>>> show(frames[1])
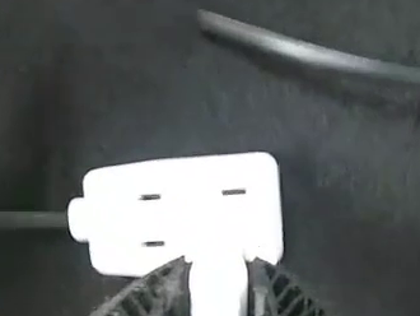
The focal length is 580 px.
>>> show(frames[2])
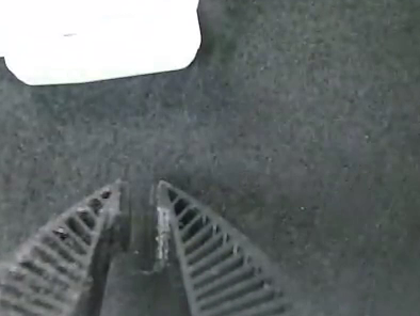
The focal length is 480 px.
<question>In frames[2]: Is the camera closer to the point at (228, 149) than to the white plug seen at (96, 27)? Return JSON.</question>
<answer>{"result": false}</answer>
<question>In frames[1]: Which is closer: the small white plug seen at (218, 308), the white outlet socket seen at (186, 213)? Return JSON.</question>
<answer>{"result": "small white plug"}</answer>
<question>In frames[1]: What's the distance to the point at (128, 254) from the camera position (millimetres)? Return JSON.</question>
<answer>{"result_mm": 155}</answer>
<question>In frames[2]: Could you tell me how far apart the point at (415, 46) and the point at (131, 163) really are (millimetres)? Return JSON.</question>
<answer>{"result_mm": 88}</answer>
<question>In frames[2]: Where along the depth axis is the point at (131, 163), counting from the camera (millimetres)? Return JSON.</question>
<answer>{"result_mm": 133}</answer>
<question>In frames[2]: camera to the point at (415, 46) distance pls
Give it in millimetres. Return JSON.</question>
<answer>{"result_mm": 145}</answer>
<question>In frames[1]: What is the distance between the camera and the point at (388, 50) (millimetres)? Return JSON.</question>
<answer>{"result_mm": 146}</answer>
